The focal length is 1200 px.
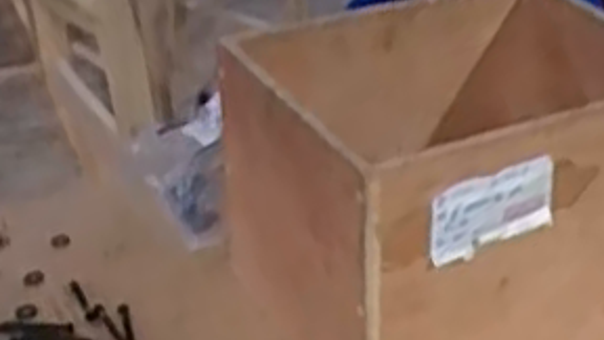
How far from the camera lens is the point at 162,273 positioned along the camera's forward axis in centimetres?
110.1

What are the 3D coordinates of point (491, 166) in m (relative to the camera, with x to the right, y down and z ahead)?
(0.134, -0.002, 0.838)

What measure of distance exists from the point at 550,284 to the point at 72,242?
1.724 feet

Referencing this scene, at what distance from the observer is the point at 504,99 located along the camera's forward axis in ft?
3.47

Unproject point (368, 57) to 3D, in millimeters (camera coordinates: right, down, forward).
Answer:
(58, -97, 1042)

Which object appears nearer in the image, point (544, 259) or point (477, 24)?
point (544, 259)

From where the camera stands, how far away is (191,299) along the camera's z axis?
1.06 m

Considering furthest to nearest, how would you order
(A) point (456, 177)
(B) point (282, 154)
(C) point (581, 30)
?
1. (C) point (581, 30)
2. (B) point (282, 154)
3. (A) point (456, 177)

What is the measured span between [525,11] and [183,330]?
1.368 ft

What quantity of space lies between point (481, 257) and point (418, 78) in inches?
9.61

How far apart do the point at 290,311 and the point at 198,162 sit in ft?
0.94

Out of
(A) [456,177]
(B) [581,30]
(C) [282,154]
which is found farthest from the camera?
(B) [581,30]

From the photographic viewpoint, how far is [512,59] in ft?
3.49

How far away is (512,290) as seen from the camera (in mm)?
912

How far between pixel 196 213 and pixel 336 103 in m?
0.23

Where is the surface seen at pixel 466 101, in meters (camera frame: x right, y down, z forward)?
(0.148, -0.061, 1.068)

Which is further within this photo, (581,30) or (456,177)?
(581,30)

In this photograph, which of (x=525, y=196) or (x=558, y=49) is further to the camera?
(x=558, y=49)

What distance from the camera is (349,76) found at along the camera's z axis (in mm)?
1052

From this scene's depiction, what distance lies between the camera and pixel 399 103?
1081 millimetres

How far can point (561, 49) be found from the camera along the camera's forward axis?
1.05m

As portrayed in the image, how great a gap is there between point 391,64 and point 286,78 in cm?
9.6

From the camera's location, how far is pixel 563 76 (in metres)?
1.04
